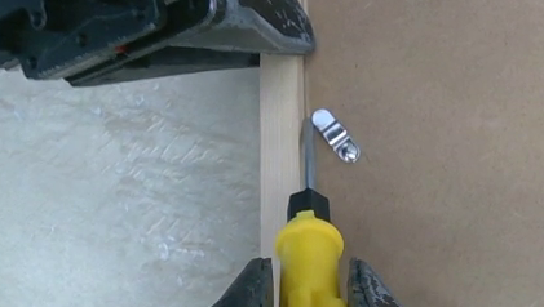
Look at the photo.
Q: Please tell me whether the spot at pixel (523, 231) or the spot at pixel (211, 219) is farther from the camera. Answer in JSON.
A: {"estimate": "spot at pixel (211, 219)"}
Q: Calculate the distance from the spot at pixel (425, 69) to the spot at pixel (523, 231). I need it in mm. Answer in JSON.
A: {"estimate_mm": 69}
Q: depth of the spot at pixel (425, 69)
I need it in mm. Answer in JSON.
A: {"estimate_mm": 206}
